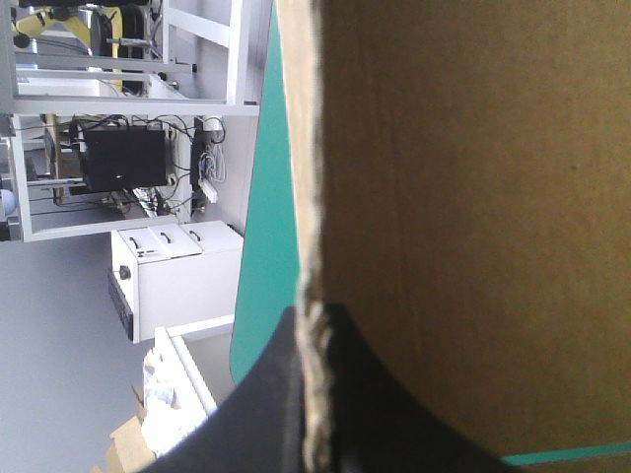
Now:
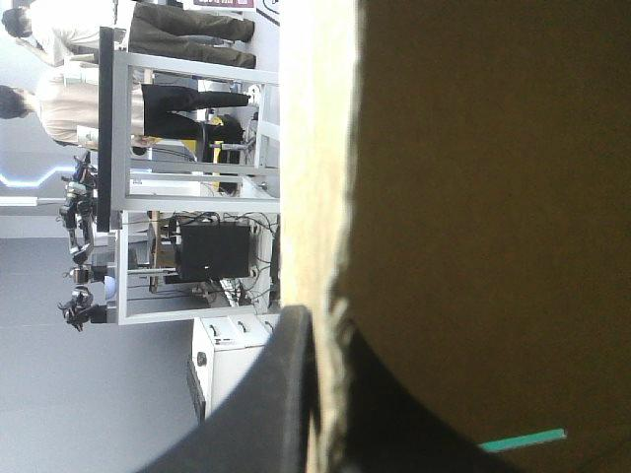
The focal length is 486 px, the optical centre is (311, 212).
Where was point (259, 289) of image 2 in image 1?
[180, 198]
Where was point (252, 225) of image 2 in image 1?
[167, 129]
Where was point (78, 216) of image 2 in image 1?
out of view
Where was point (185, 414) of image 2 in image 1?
[111, 326]
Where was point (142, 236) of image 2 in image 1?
[38, 144]
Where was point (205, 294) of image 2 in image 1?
[119, 205]
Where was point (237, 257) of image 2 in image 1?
[151, 165]
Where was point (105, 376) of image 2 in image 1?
[15, 296]
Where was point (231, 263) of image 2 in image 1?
[145, 171]
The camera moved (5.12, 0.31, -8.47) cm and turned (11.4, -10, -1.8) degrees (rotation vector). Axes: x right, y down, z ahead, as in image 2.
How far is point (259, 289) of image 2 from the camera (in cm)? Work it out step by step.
In image 1: (180, 198)
Lens distortion: small
Without the rotation = (180, 198) rotated by (-11.4, 10, 1.8) degrees = (266, 292)
Disparity in x = 266 − 259 = 7 px, too small to triangulate
Depth ≈ 347.4 cm
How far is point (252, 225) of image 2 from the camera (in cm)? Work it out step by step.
In image 1: (167, 129)
Lens distortion: small
Without the rotation = (167, 129) rotated by (-11.4, 10, 1.8) degrees = (258, 225)
Disparity in x = 258 − 252 = 6 px, too small to triangulate
Depth ≈ 361.4 cm
